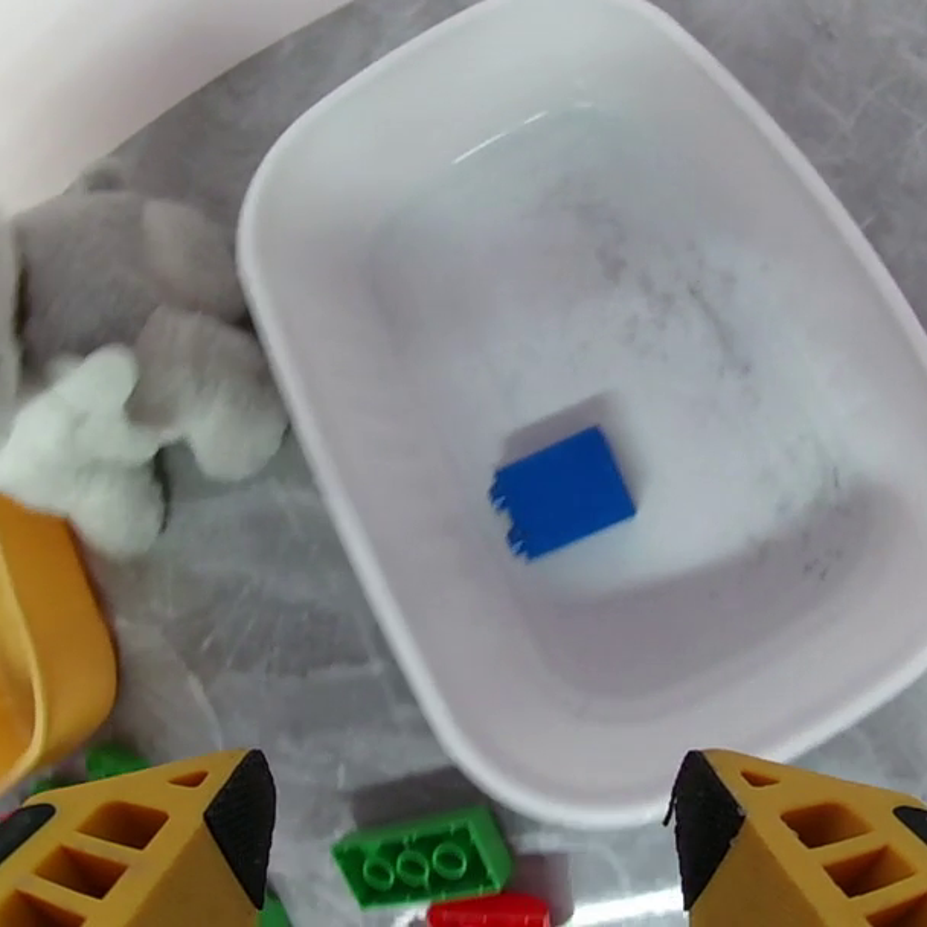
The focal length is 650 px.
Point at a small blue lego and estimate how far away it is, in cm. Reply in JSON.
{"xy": [563, 494], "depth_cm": 20.4}
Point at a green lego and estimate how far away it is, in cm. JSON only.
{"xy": [444, 857], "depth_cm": 20.4}
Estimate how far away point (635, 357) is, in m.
0.215
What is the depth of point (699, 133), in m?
0.185
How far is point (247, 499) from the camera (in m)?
0.263
